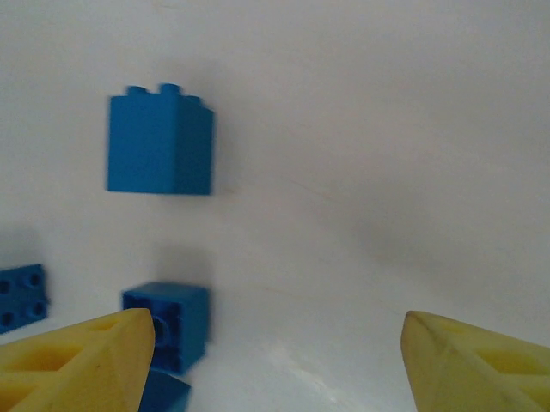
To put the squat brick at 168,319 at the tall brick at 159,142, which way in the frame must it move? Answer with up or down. up
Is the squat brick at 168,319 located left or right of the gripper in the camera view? left
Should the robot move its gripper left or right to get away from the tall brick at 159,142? right
